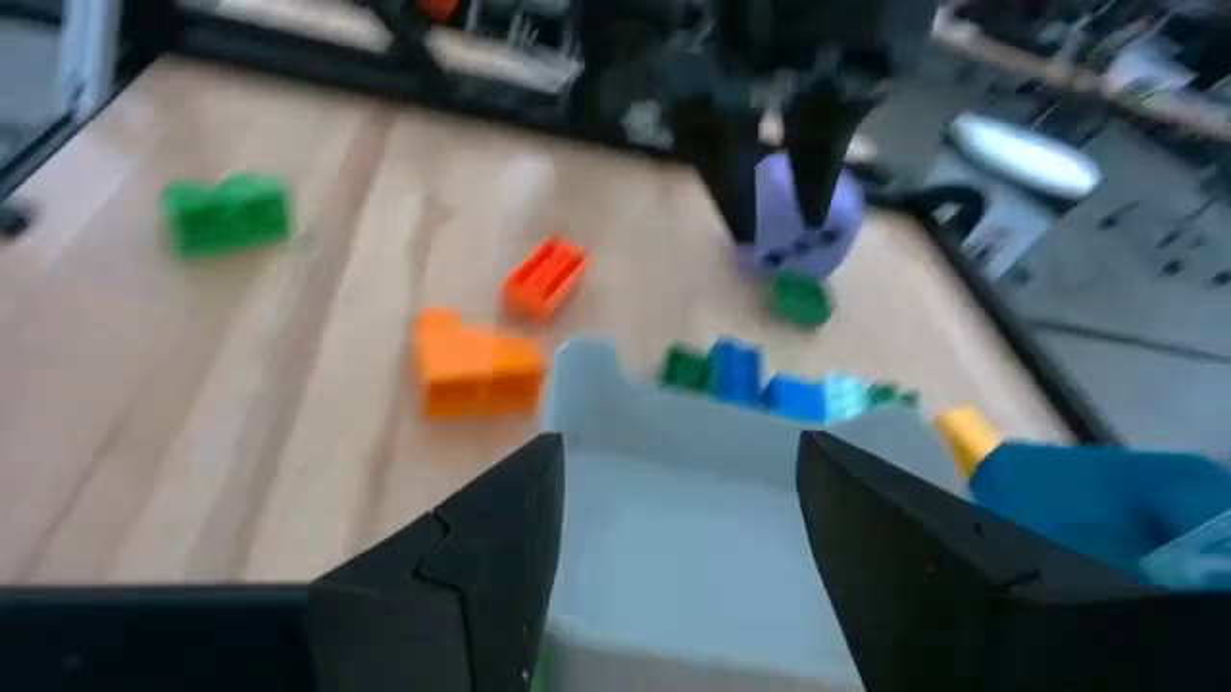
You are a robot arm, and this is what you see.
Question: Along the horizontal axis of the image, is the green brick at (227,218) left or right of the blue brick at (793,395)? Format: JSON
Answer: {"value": "left"}

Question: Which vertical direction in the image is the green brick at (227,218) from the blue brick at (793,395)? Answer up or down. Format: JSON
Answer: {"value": "up"}

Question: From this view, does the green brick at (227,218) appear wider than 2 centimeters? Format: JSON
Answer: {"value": true}

